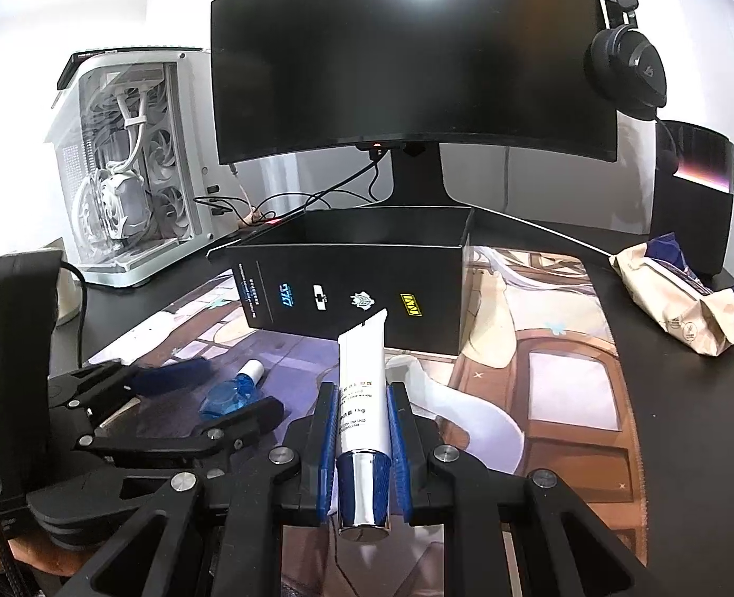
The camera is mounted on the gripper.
- How far does the point at <293, 454> lie from the point of view of this shot (millimeters)? Number only.
= 76
- Work out how far the point at <464, 322> is from the camera's viewpoint. Report lengths in millimeters. Number only.
= 215
- distance the point at <441, 416> and the point at <464, 322>
Report lengths in millimeters. Number only.
= 77
